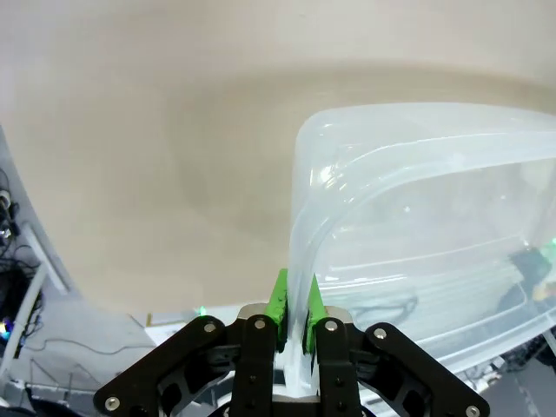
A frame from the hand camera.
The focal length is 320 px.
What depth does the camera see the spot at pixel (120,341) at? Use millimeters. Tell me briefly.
The spot at pixel (120,341) is at a depth of 1735 mm.
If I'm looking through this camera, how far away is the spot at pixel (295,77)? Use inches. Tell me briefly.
Relative to the camera, the spot at pixel (295,77) sits at a depth of 7.6 in.
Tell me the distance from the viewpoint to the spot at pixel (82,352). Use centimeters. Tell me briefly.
The depth of the spot at pixel (82,352) is 179.5 cm.
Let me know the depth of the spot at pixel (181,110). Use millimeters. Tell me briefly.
From where the picture was taken, the spot at pixel (181,110) is about 196 mm away.
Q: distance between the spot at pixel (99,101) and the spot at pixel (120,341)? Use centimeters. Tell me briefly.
The spot at pixel (99,101) and the spot at pixel (120,341) are 200.7 cm apart.
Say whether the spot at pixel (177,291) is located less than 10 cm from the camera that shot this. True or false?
False
